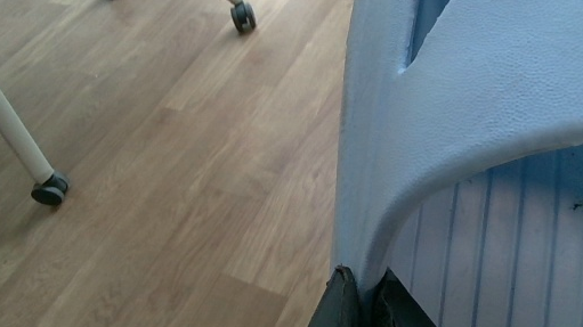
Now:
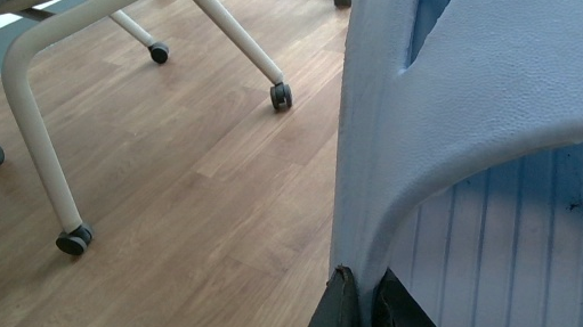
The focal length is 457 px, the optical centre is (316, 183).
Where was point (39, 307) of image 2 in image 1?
[27, 259]
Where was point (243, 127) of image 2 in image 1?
[208, 54]
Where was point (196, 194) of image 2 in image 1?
[168, 129]
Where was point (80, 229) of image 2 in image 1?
[53, 179]
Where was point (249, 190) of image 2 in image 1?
[221, 119]
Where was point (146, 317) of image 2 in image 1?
[135, 255]
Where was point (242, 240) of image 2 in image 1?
[220, 169]
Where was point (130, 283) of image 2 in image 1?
[114, 225]
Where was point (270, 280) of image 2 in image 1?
[253, 204]
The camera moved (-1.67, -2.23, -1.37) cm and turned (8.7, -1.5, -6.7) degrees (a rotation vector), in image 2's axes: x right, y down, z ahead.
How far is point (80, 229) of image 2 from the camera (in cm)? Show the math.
Match in image 1: (53, 179)
Lens distortion: small
Corrected for the turn = (53, 179) rotated by (-8.7, 1.5, 6.7) degrees = (66, 218)
Parallax in x = 66 - 80 = -14 px
Pixels from centre = 66 - 316 = -250 px
Depth = (focal length × move right - pixels from centre × move ahead) / parallax = (457 × (-1.67) - (-250) × (-1.37)) / (-14) = (-763.19 - 342.5) / (-14) = -1105.69 / (-14) = 79.0 cm
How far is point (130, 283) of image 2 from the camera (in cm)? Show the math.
Match in image 1: (114, 225)
Lens distortion: small
Corrected for the turn = (114, 225) rotated by (-8.7, 1.5, 6.7) degrees = (116, 272)
Parallax in x = 116 - 130 = -14 px
Pixels from centre = 116 - 316 = -200 px
Depth = (focal length × move right - pixels from centre × move ahead) / parallax = (457 × (-1.67) - (-200) × (-1.37)) / (-14) = (-763.19 - 274) / (-14) = -1037.19 / (-14) = 74.1 cm
